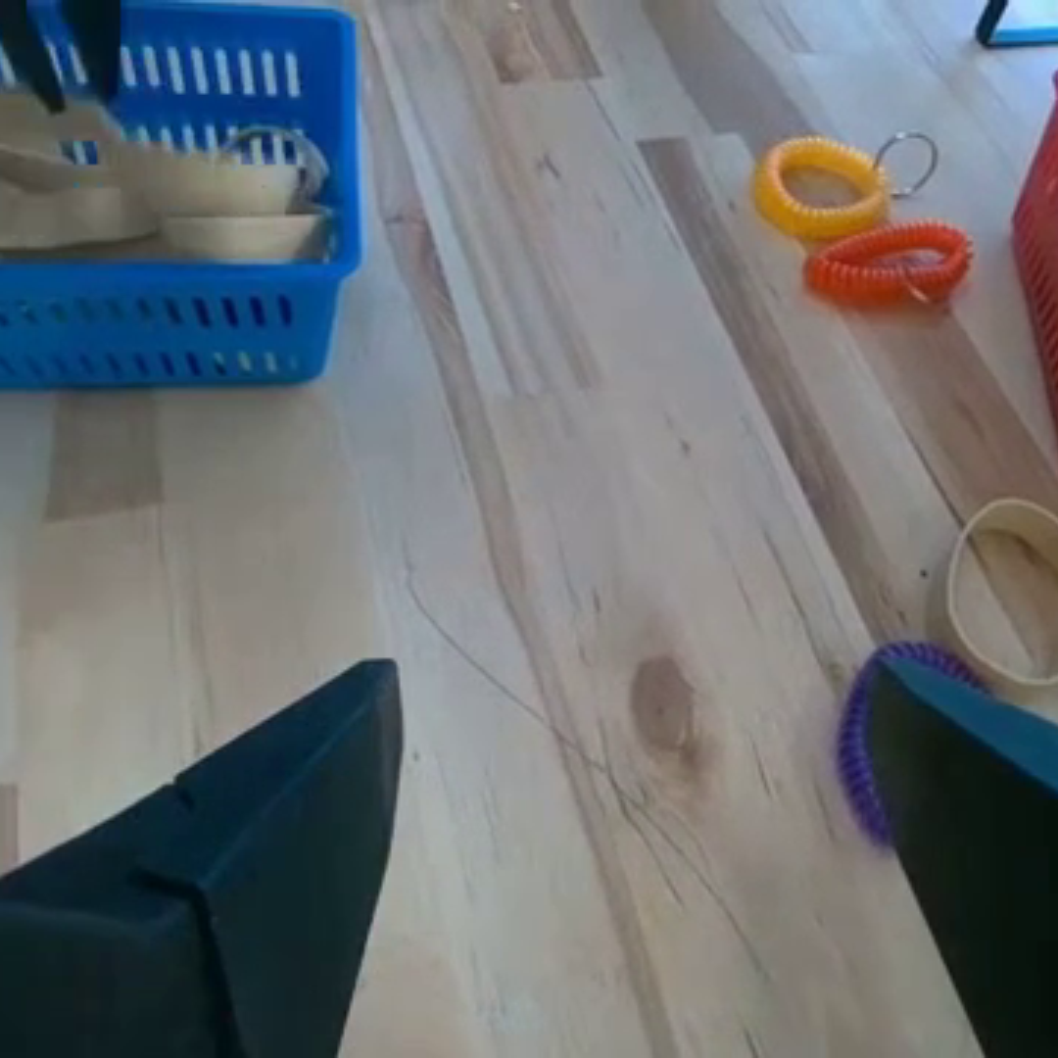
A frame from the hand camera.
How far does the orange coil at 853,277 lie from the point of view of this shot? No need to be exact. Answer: Approximately 33 centimeters
